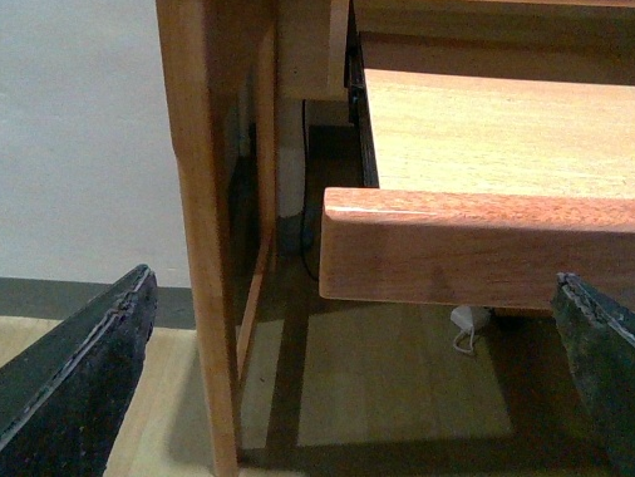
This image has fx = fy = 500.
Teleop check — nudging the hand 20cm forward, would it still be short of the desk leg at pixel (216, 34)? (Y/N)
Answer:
Y.
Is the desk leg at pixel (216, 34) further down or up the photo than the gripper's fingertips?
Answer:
Up.
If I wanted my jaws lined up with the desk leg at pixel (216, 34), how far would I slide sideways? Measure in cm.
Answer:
8.4 to the left
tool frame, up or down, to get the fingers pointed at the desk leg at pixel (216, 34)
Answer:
down
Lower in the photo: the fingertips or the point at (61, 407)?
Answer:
The point at (61, 407).
